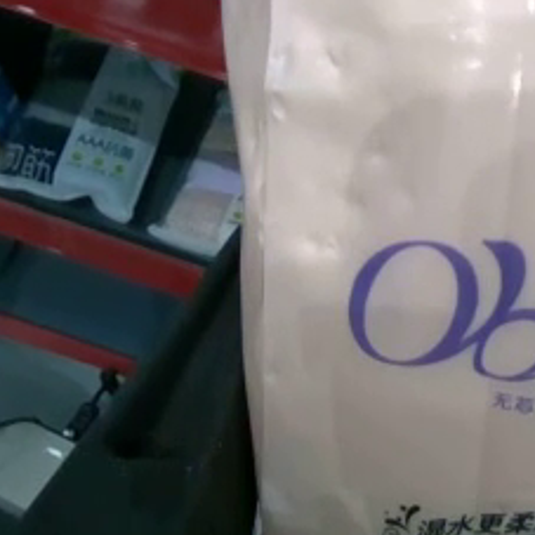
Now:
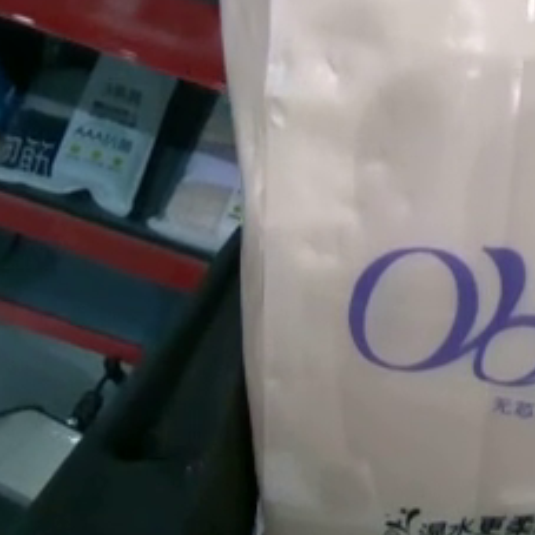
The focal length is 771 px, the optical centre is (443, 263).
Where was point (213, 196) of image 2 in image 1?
[213, 203]
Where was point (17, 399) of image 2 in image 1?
[13, 411]
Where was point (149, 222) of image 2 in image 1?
[149, 229]
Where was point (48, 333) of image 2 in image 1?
[44, 346]
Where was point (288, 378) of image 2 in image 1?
moved
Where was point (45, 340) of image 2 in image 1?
[41, 354]
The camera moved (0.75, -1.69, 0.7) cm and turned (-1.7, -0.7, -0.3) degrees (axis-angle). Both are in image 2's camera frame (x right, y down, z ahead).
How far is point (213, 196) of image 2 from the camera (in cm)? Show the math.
Same point in image 1: (213, 203)
Lens distortion: small
Corrected for the turn = (213, 203) rotated by (1.7, 0.7, 0.3) degrees = (223, 179)
Disparity in y = 179 - 196 = -17 px
Pixels from centre = 179 - 263 = -84 px
Depth = (focal length * move down - pixels from centre * move ahead) / disparity = (771 * (-1.69) - (-84) * 0.7) / (-17) = (-1302.99 - (-58.8)) / (-17) = -1244.19 / (-17) = 73.2 cm
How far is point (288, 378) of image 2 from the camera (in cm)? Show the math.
Same point in image 1: it moved, so can't triangulate
Estimated depth ~ 8.2 cm
